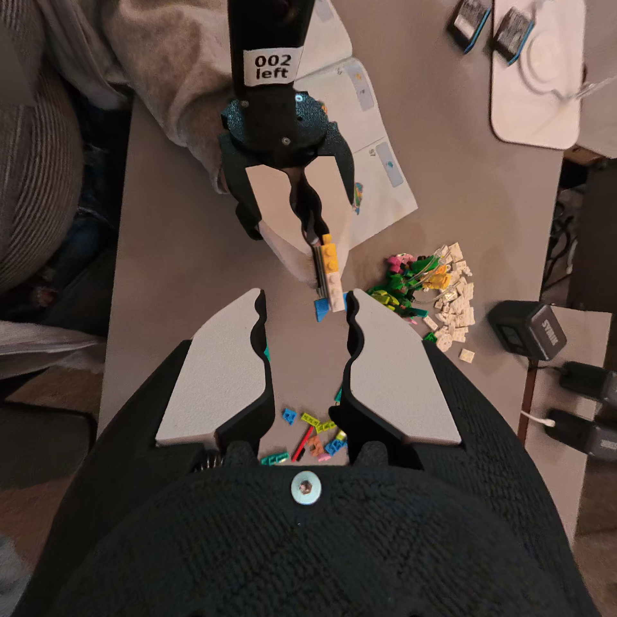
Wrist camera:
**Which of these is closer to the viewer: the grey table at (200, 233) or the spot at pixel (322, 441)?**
the grey table at (200, 233)

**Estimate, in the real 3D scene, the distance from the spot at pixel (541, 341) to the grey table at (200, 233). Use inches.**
about 17.4 inches

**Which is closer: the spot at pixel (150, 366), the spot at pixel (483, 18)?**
the spot at pixel (150, 366)

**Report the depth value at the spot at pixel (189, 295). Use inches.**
about 11.0 inches

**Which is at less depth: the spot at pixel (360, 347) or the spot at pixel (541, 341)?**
the spot at pixel (360, 347)

